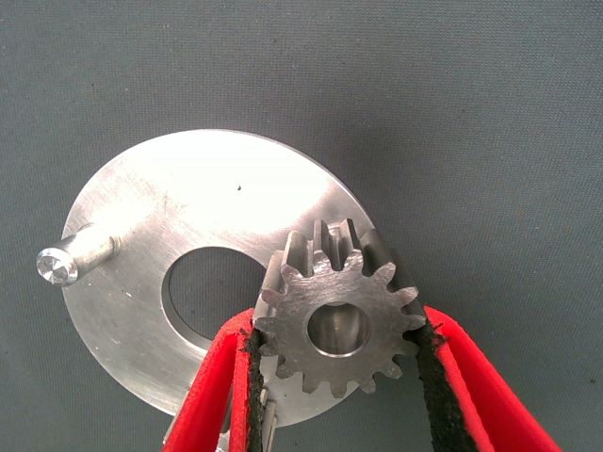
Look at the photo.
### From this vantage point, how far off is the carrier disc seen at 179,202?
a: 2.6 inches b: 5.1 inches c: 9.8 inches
b: 5.1 inches

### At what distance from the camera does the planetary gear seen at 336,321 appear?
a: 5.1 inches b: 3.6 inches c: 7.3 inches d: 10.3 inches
b: 3.6 inches

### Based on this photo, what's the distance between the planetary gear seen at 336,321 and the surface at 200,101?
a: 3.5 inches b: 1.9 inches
a: 3.5 inches

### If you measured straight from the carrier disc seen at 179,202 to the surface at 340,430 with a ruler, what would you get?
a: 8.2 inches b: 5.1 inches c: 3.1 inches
b: 5.1 inches

